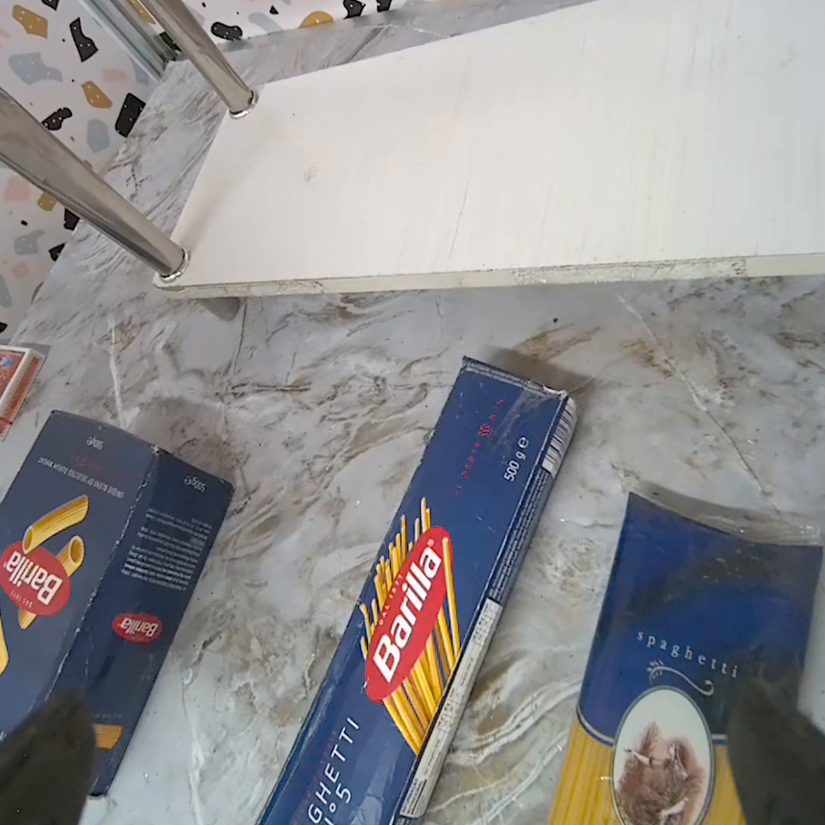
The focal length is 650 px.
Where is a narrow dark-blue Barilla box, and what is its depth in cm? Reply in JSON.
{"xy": [340, 821], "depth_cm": 29.6}
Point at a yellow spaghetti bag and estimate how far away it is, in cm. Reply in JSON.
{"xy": [705, 617], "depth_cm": 27.9}
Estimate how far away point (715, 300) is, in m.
0.37
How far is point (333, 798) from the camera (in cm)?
30.3
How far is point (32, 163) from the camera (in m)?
0.41
